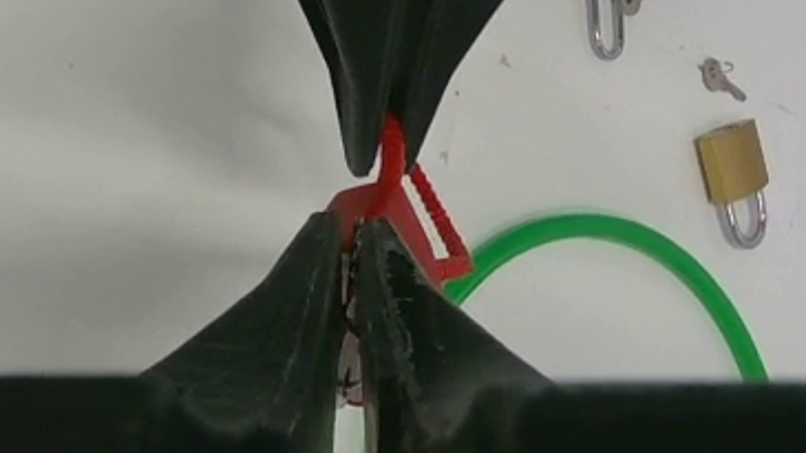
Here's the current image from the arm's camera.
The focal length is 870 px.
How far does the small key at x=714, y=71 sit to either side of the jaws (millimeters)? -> Right: 213 millimeters.
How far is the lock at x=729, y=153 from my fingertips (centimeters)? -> 39.9 centimeters.
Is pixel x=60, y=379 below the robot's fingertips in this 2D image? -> Yes.
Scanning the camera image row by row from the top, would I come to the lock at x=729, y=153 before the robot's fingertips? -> Yes.
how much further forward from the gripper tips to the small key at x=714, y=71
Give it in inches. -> 10.7 inches.
